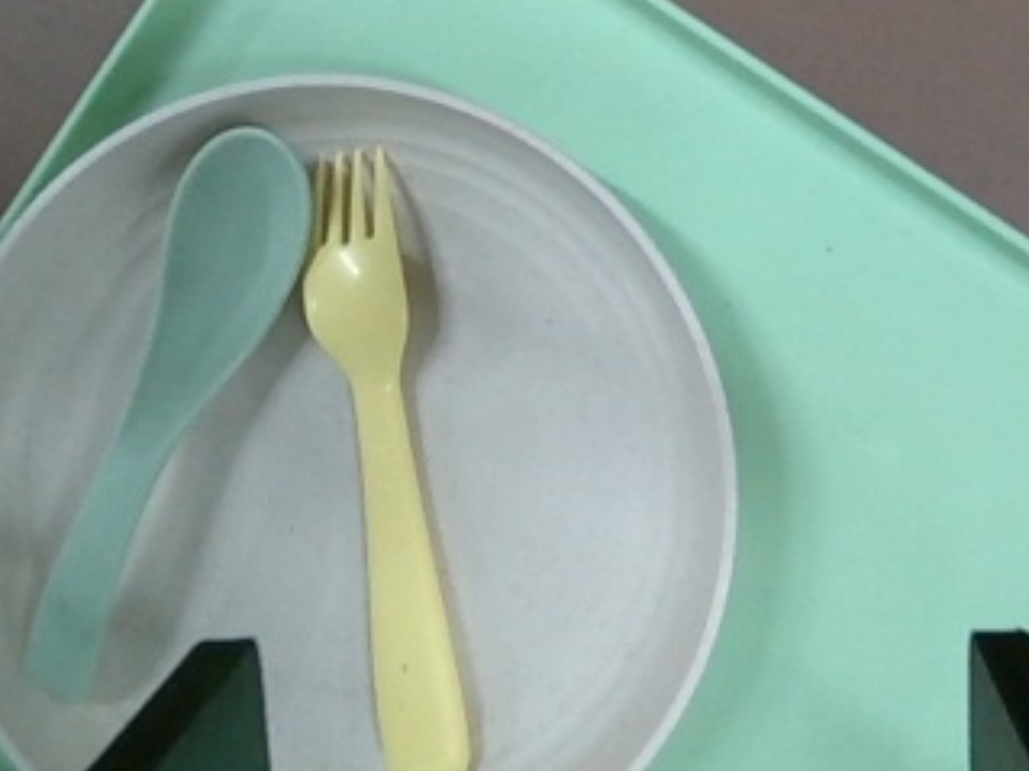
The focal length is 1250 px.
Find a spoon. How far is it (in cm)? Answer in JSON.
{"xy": [237, 227], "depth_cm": 30.1}
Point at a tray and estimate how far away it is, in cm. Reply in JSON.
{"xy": [975, 446], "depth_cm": 30.6}
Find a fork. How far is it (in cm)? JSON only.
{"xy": [353, 285], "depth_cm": 29.9}
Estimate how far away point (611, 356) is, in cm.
31.1
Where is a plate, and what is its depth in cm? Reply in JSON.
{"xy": [569, 388], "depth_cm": 31.1}
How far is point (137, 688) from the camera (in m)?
0.31
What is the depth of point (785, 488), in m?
0.31
